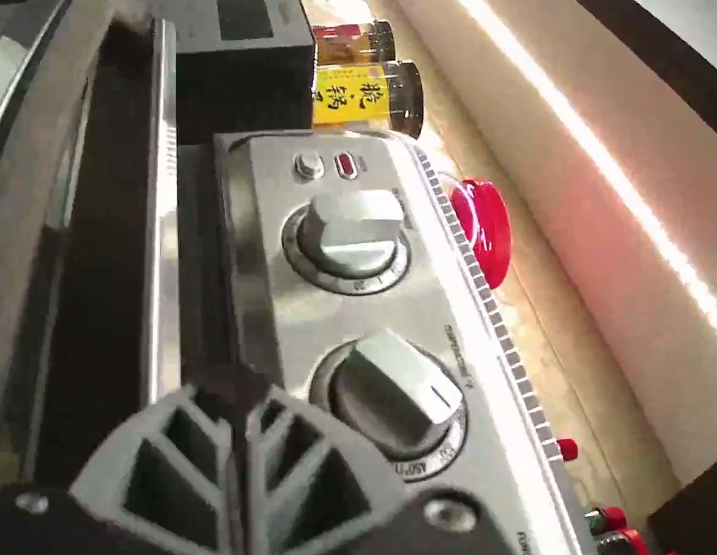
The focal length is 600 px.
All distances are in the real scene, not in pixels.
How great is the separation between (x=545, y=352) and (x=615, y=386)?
0.077 meters

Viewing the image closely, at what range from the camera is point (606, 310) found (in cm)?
67.4

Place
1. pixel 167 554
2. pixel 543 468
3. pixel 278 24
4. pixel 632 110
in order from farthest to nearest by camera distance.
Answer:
pixel 632 110 > pixel 278 24 > pixel 543 468 > pixel 167 554

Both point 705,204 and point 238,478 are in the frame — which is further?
point 705,204

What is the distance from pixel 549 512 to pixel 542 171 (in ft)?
2.063

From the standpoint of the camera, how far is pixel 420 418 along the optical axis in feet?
0.574

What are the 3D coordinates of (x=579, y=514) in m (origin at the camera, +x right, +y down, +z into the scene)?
(0.068, 0.072, 0.188)

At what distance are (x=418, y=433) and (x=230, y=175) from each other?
0.466 ft

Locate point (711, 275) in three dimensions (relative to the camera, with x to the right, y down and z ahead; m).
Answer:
(0.289, 0.001, 0.501)

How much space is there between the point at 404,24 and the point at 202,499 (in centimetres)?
117.3

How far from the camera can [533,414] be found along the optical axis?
0.687 feet

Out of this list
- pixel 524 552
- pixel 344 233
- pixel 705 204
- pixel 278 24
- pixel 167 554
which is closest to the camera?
pixel 167 554

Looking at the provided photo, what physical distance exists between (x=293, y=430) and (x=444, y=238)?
0.162 meters

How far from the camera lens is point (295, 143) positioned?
27.5cm

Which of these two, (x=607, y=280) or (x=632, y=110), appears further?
(x=607, y=280)

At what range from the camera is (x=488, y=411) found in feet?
0.661

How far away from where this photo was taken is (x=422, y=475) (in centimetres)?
18.1

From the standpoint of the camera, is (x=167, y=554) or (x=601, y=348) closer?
(x=167, y=554)

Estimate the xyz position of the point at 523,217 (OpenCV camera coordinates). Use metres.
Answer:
(0.215, -0.076, 0.797)

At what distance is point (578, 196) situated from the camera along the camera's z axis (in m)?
0.688

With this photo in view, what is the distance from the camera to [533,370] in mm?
656

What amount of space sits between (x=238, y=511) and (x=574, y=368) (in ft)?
2.057

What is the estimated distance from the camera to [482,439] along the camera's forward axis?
194 millimetres
